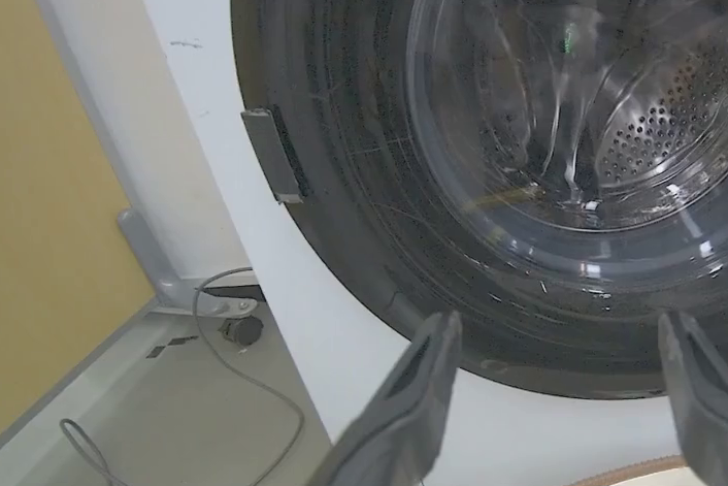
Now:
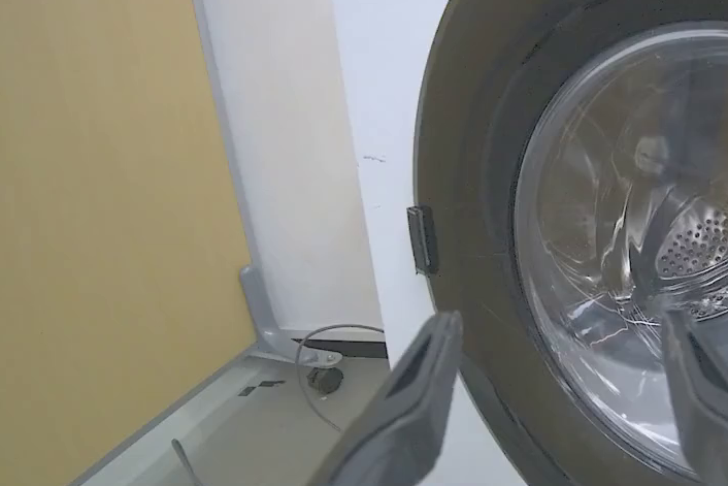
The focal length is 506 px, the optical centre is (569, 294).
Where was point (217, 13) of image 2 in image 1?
out of view
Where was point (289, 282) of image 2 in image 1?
[179, 225]
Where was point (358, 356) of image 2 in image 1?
hidden
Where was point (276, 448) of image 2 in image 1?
[192, 412]
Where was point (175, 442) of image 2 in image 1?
[68, 422]
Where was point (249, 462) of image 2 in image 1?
[162, 432]
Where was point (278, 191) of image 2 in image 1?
[142, 117]
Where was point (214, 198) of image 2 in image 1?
[63, 133]
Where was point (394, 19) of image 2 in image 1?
out of view
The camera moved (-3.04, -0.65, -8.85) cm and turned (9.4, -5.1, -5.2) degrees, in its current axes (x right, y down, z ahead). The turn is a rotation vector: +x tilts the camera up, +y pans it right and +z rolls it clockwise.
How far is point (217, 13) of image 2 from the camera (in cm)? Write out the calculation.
Match in image 1: out of view, so can't triangulate
Depth by eye ~ 88.2 cm
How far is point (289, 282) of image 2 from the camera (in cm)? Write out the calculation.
Match in image 1: (179, 225)
Lens distortion: too large to triangulate
Depth by eye ~ 112.2 cm
